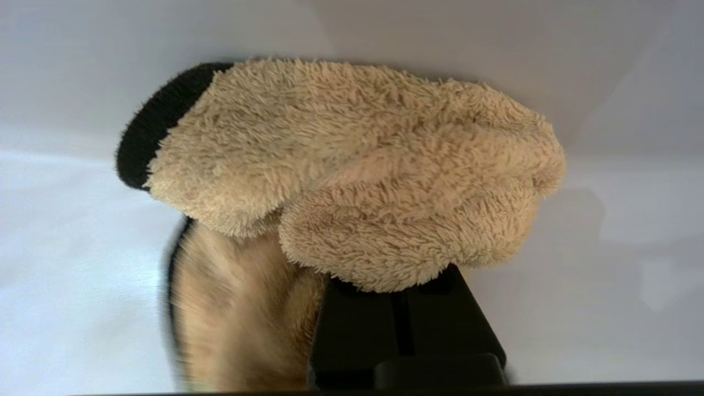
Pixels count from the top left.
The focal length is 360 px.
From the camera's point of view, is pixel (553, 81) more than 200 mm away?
nope
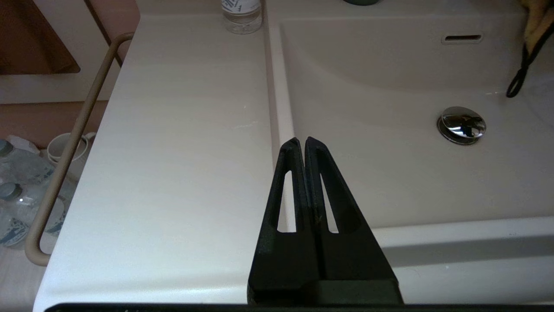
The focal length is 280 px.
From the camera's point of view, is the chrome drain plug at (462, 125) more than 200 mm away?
yep
